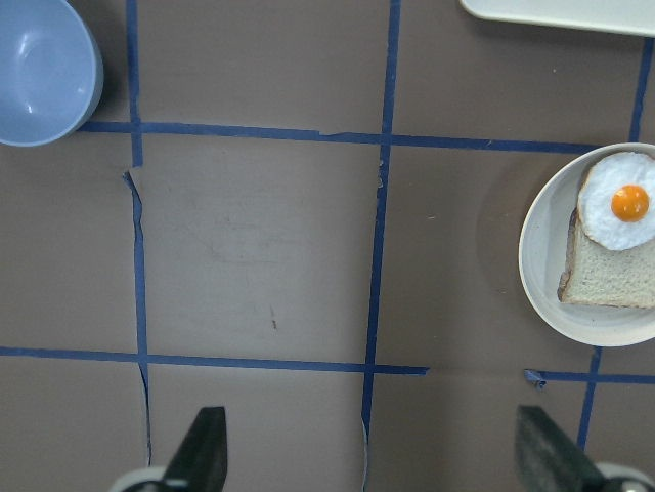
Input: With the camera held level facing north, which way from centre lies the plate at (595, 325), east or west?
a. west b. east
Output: b
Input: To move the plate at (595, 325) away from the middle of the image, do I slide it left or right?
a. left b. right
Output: b
